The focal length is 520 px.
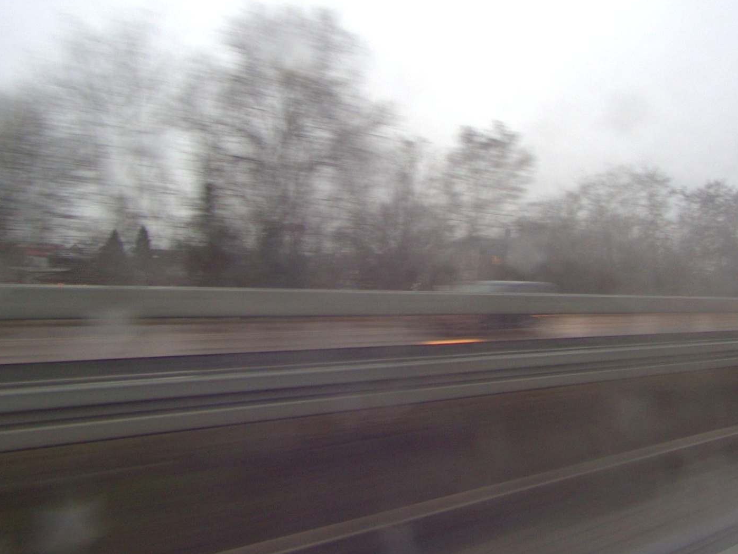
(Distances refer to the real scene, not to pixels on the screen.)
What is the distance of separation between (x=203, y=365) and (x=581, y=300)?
371cm

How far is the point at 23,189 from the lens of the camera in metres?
20.4

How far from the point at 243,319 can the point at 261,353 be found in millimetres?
637

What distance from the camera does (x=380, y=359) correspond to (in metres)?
4.14

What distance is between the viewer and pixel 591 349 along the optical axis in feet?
16.7

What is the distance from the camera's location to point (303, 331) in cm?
379

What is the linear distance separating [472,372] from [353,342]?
1.03m

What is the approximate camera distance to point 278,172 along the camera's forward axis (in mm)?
22707

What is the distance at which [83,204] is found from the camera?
815 inches

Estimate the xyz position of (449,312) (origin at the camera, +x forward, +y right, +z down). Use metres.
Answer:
(4.39, 0.68, 0.29)

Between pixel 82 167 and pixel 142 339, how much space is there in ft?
75.0

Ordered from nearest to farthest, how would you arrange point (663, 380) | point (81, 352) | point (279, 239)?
point (81, 352)
point (663, 380)
point (279, 239)

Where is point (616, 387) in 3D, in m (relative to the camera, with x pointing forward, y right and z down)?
(6.83, 3.24, 1.39)

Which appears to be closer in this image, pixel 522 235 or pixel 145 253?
pixel 145 253

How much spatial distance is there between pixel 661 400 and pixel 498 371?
296 cm

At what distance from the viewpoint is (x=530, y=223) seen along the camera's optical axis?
1130 inches

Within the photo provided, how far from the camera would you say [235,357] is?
407 centimetres

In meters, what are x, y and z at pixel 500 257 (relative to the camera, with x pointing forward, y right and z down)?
(27.77, 6.97, -0.99)

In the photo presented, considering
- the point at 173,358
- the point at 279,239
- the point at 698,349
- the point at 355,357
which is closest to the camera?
the point at 173,358

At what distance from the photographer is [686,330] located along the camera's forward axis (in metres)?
7.66

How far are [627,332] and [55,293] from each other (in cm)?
1438

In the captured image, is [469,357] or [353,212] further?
[353,212]

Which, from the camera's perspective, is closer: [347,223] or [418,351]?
[418,351]
